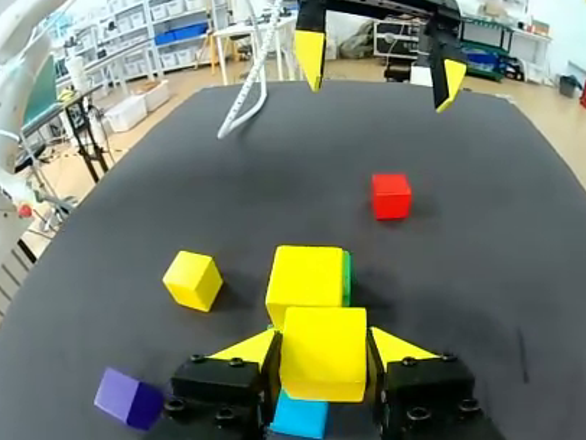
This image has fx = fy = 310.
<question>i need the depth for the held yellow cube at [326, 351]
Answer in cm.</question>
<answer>around 9.2 cm</answer>
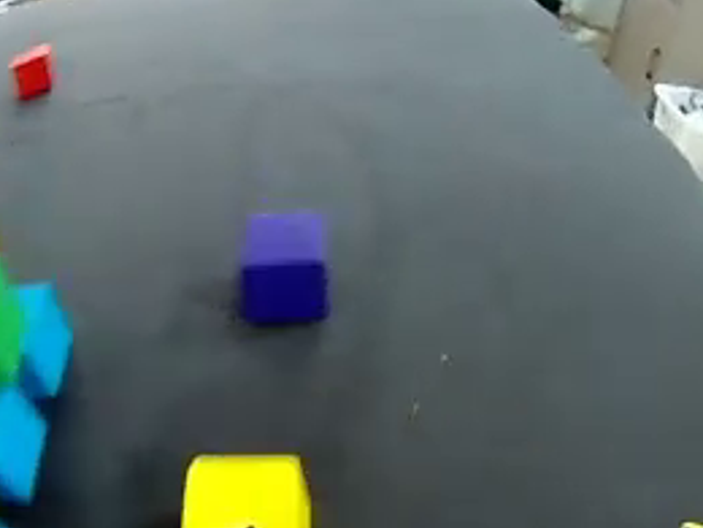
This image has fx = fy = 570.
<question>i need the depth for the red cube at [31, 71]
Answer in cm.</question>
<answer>around 38.1 cm</answer>
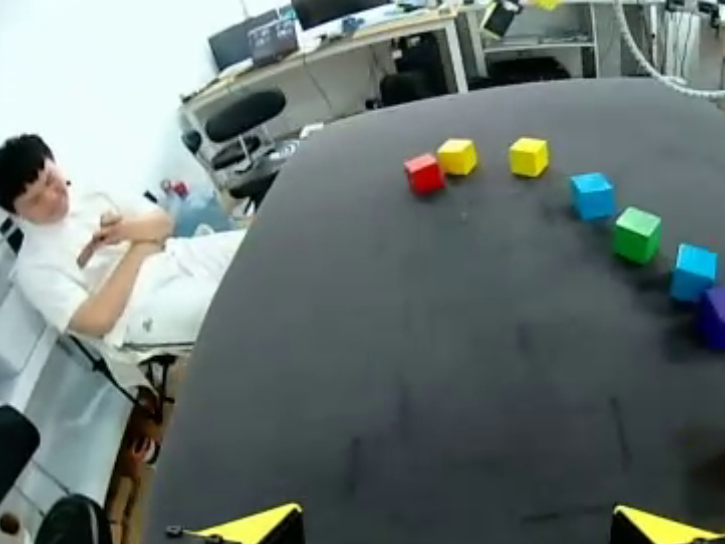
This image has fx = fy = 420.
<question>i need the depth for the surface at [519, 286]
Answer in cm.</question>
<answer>around 30.8 cm</answer>
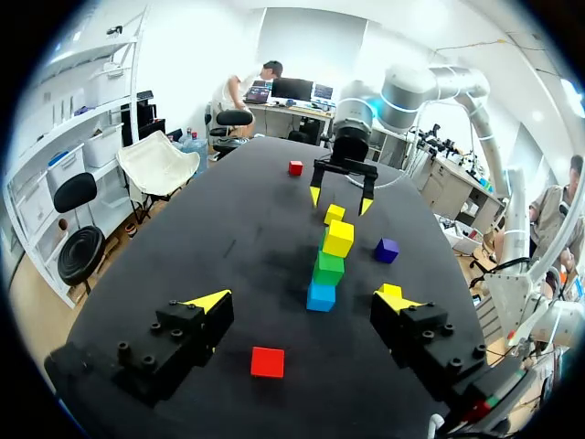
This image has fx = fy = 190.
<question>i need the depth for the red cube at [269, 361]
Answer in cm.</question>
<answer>around 14.9 cm</answer>
